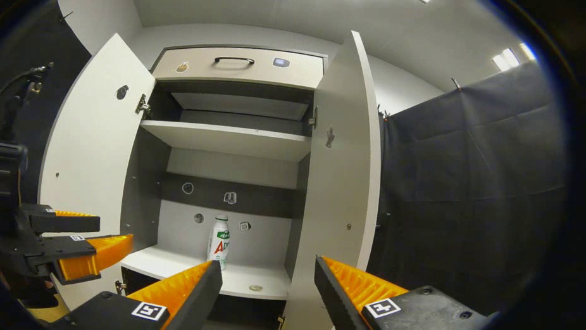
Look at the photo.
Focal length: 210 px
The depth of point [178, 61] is 46.8 cm.
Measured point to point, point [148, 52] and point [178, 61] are 184.3 cm apart.
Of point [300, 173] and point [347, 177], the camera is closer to point [347, 177].
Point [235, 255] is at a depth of 59.1 cm.
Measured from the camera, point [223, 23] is 169.4 cm away.
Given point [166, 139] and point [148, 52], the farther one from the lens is point [148, 52].
